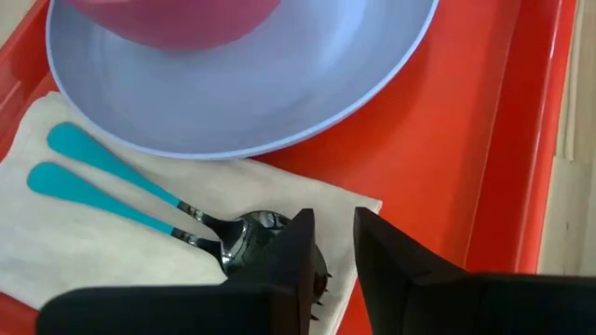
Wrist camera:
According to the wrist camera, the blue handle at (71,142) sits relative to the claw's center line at 0.3 cm up.
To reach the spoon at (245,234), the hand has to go left.
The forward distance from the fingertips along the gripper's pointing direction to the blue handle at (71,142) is 9.0 cm.
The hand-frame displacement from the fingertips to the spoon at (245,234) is 4.2 cm left, 3.5 cm down and 4.4 cm forward.
